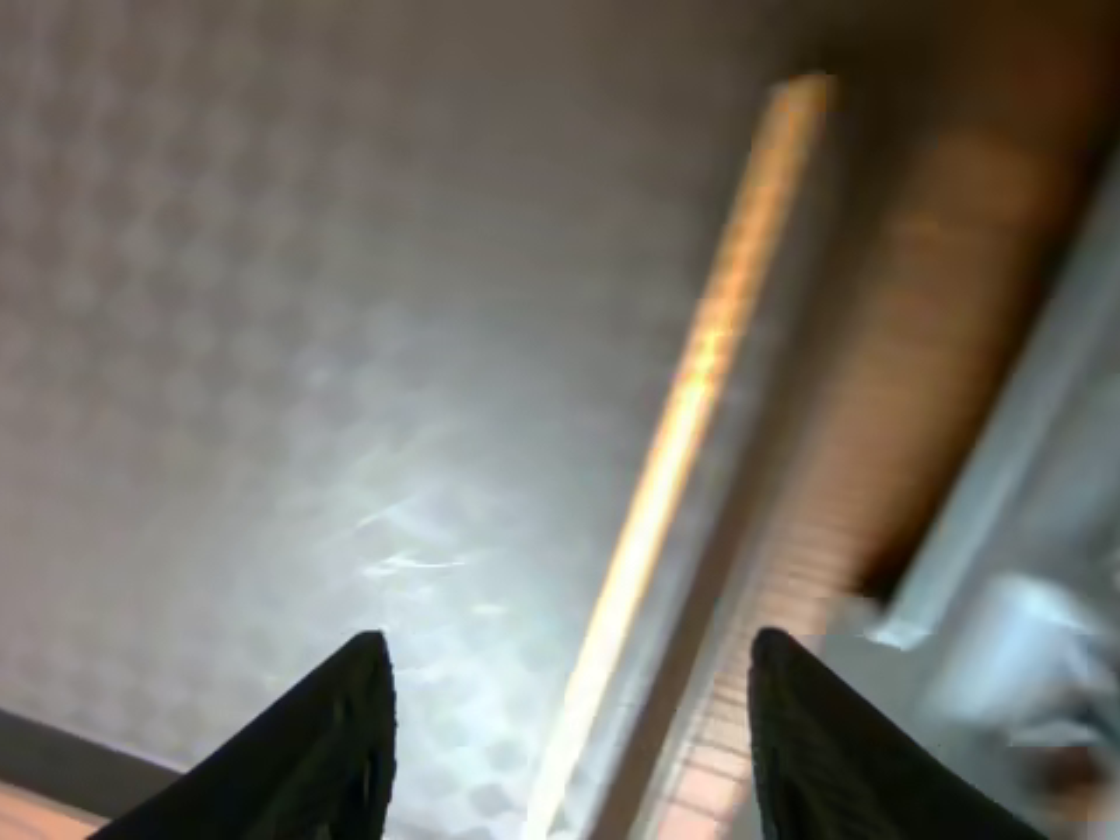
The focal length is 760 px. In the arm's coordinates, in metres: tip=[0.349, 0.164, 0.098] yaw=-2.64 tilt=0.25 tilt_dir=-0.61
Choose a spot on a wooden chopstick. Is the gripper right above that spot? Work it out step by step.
Wooden chopstick: at (694, 421)
Spot straight below the gripper: (604, 467)
Error right in the picture ≈ 0.022 m
Error up in the picture ≈ 0.013 m
Picture right, in the arm's axes = (cos(yaw), sin(yaw)) = (cos(-2.64), sin(-2.64)) = (-0.877, -0.481)
Picture up, in the arm's axes = (-sin(yaw), cos(yaw)) = (0.481, -0.877)
Move = error right × picture right + error up × picture up = 0.022 × (-0.877, -0.481) + 0.013 × (0.481, -0.877) = (-0.013, -0.022) m
Target = tip + move = (0.349, 0.164) + (-0.013, -0.022) = (0.336, 0.142) m
Length of the move = √((-0.013)² + (-0.022)²) = 0.026 m
Lined up (within 0.02 m)? 0.026 ≥ 0.02, so no
